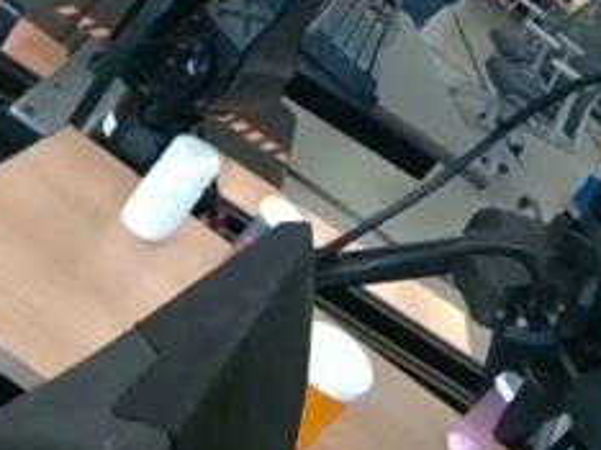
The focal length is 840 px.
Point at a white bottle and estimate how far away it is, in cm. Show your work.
Position in the image: (168, 194)
Edges: (136, 236), (204, 145)
Apparent span = sqrt((204 - 136)**2 + (236 - 145)**2) = 114 px
True span ~ 6.7 cm
Depth = focal length * true span / apparent span = 840 * 6.7 / 114 = 49.4 cm
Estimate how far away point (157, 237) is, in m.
0.500
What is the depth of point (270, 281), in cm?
8.6
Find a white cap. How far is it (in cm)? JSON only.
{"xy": [340, 363], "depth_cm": 40.3}
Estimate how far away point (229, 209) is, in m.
0.615
